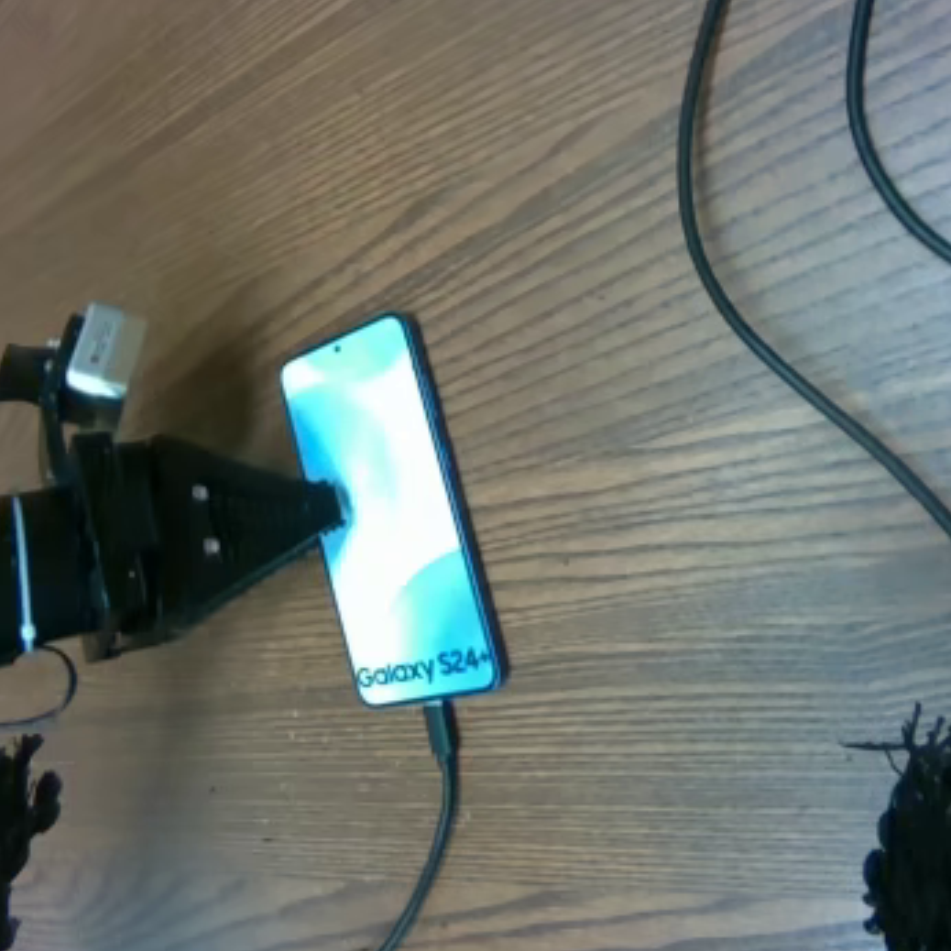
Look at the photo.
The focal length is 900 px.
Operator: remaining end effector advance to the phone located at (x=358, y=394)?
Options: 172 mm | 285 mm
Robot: 285 mm
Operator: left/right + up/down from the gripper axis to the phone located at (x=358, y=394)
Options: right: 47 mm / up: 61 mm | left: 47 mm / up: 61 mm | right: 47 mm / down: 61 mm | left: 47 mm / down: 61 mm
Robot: left: 47 mm / down: 61 mm
